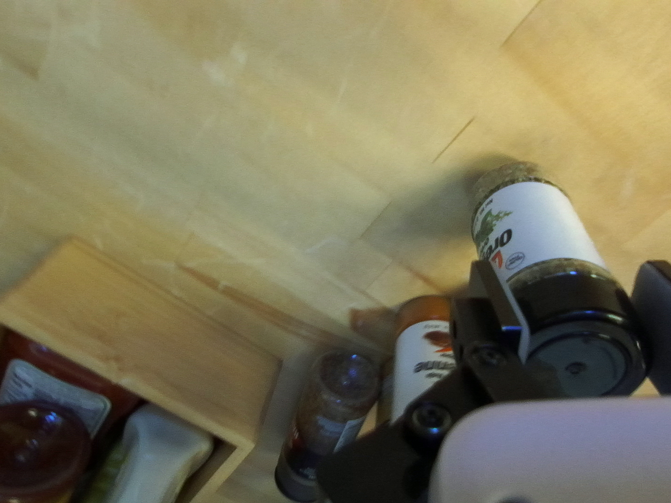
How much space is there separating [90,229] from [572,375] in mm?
258

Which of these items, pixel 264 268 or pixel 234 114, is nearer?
pixel 234 114

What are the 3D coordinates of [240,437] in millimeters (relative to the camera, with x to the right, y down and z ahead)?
(-51, 101, 269)

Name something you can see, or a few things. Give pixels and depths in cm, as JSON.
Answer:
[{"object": "orange-and-white jar", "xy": [425, 350], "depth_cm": 24.2}]

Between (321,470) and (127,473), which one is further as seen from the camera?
(127,473)

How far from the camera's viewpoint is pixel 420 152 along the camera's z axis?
234 millimetres

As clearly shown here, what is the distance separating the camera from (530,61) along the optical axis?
20.5cm

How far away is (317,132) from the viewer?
236mm

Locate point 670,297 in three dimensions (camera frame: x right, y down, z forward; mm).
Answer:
(93, 13, 129)

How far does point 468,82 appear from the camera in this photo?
0.702ft

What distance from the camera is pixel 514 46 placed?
203 mm

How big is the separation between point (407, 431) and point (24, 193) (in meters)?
0.265

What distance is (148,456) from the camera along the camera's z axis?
25.6cm

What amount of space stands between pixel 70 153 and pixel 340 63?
0.148m

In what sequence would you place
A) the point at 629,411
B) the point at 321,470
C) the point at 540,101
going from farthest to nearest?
the point at 540,101 > the point at 321,470 > the point at 629,411

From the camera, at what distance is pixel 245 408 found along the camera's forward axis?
0.930 feet

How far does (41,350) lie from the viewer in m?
0.254

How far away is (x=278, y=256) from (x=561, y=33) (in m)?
0.176
